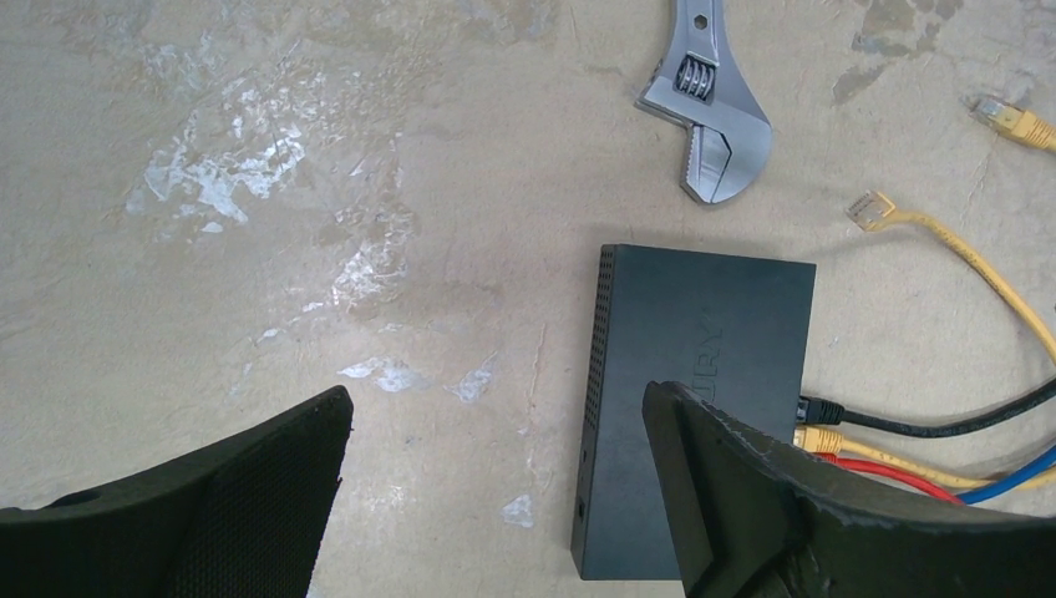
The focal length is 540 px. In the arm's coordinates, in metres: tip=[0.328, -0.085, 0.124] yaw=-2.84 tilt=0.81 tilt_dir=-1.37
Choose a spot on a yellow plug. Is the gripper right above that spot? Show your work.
Yellow plug: pixel (1018, 123)
Going straight down, the gripper lands at: (491, 345)
Offset right in the image ≈ 0.275 m
Offset up in the image ≈ 0.118 m
Image right, in the arm's axes = (cos(yaw), sin(yaw)) = (cos(-2.84), sin(-2.84)) = (-0.955, -0.297)
Image up, in the arm's axes = (-sin(yaw), cos(yaw)) = (0.297, -0.955)
Move = offset right * image right + offset up * image up = 0.275 * (-0.955, -0.297) + 0.118 * (0.297, -0.955) = (-0.228, -0.194) m
Target = tip + move = (0.328, -0.085) + (-0.228, -0.194) = (0.100, -0.279) m
Distance to move = sqrt((-0.228)^2 + (-0.194)^2) = 0.299 m
Lined up (within 0.02 m)? 0.299 >= 0.02, so no
